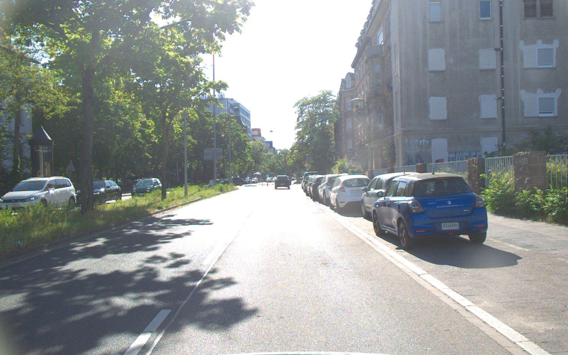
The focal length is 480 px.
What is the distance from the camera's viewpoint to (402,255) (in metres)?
9.08

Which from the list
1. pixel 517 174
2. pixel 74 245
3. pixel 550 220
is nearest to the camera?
pixel 74 245

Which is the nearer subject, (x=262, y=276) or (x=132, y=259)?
(x=262, y=276)

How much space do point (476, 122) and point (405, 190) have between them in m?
30.1

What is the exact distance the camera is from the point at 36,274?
24.4ft

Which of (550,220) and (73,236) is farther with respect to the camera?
(550,220)

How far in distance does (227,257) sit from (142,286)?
2618 mm

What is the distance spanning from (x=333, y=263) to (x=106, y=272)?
3.76 m

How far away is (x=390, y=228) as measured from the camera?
11.4 m

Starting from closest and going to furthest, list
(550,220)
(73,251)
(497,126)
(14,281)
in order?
(14,281), (73,251), (550,220), (497,126)

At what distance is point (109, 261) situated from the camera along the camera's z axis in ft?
28.0

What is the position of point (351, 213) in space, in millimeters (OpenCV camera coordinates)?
(2427, 1433, 18398)

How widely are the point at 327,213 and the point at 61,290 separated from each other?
13.6m

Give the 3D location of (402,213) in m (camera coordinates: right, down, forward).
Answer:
(2.43, 0.80, 10.21)

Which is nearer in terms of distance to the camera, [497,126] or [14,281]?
[14,281]

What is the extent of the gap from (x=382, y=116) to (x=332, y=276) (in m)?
39.1

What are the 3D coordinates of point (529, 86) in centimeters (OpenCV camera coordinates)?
(1890, -655, 3740)

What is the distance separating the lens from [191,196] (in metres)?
28.3

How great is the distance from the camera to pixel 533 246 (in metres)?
9.18

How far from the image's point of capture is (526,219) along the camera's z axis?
1296 centimetres

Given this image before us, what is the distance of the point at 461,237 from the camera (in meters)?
10.8

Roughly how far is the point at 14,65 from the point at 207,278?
29120 mm

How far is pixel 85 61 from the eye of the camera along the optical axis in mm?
14322
